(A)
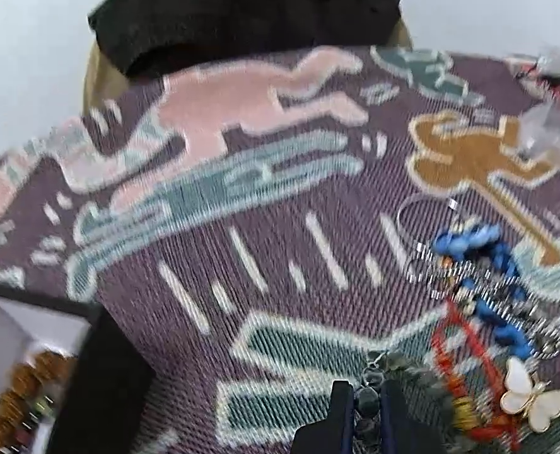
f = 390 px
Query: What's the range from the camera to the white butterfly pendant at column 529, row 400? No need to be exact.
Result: 138 millimeters
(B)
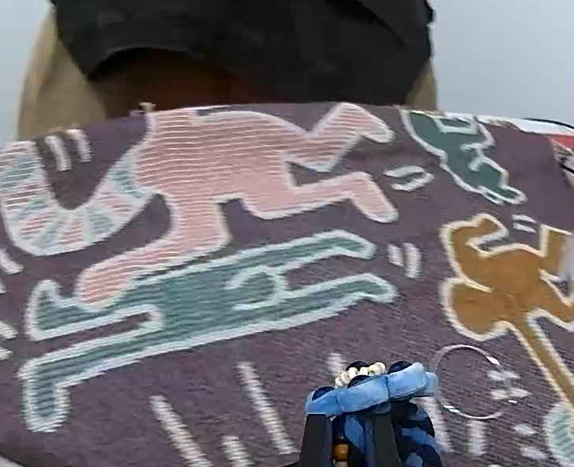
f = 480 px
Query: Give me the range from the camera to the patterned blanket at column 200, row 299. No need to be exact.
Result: 269 millimeters
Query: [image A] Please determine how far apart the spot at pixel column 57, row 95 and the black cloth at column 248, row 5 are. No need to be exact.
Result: 1180 millimeters
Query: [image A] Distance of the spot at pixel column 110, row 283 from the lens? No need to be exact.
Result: 223 millimeters
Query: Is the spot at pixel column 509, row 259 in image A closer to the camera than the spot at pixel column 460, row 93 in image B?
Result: Yep
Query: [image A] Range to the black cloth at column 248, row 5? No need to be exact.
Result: 511 millimeters
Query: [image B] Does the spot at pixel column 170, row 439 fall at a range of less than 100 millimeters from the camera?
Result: Nope
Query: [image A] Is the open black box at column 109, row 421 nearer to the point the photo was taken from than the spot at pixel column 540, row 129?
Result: Yep
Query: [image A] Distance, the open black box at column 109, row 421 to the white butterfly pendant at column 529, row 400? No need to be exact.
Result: 187 millimeters
